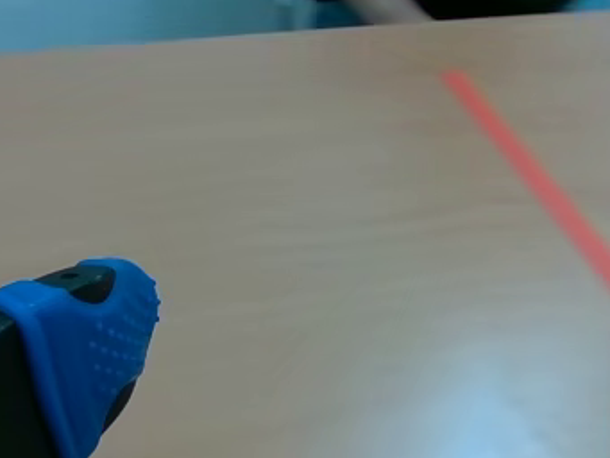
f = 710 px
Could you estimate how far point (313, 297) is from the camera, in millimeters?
378 mm
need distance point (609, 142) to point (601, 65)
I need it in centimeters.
12.2 cm
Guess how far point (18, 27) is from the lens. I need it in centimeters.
100.5 cm
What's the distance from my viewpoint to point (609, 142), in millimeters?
496 mm
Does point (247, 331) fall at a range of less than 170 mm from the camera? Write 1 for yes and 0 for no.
0
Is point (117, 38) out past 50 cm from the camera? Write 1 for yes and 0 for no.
1
